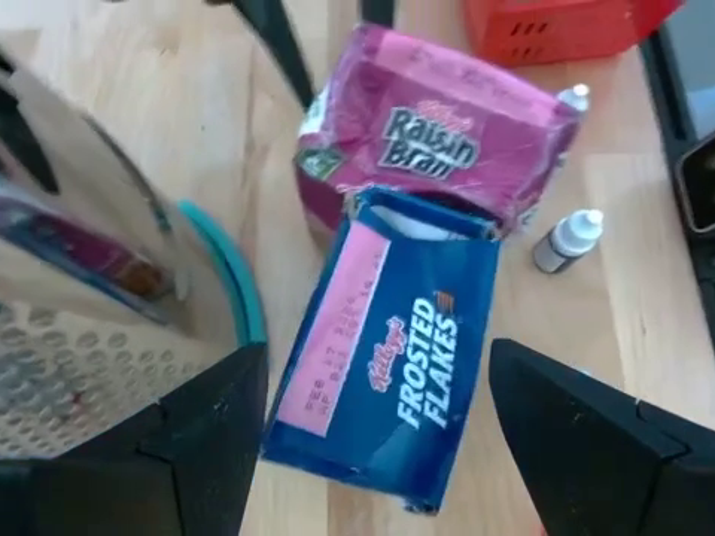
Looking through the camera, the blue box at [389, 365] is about 4.3 inches away.
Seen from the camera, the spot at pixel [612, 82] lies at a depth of 11.3 inches.
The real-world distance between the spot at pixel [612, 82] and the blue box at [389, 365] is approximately 10.2 inches.
